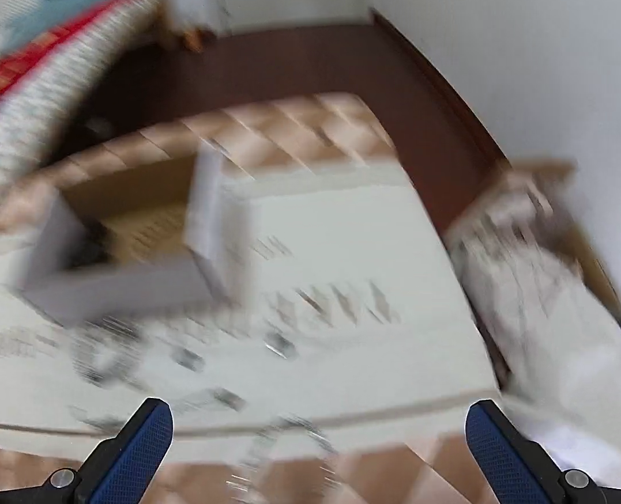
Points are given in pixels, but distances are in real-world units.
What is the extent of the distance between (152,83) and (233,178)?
1.542 meters

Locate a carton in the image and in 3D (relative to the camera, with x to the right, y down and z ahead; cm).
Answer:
(592, 268), at (59.5, 1.2, 58.0)

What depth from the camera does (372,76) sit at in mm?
1381

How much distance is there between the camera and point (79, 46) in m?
0.787

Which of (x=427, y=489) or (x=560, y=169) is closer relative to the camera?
(x=427, y=489)

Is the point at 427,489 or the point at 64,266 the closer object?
the point at 427,489

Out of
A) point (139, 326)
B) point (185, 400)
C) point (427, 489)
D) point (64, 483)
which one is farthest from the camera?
point (139, 326)

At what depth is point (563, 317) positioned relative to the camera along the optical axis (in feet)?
1.669

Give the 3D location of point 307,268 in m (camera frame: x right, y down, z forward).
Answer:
(-0.003, 0.014, 0.296)

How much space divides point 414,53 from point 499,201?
1.202m

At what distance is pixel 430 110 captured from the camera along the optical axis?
122.5 cm

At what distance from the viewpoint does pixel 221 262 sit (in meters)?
0.271

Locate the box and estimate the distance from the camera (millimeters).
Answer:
[120,255], 315 millimeters

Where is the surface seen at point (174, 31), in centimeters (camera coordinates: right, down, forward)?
(-80.4, -135.3, 173.0)

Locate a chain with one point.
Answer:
[302,424]

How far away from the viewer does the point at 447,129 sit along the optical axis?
115.4 cm

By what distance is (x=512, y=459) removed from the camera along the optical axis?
67 millimetres

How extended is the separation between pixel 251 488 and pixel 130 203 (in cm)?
28.4

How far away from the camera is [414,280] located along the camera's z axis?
0.287 metres

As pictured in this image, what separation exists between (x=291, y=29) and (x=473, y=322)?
206.0 cm
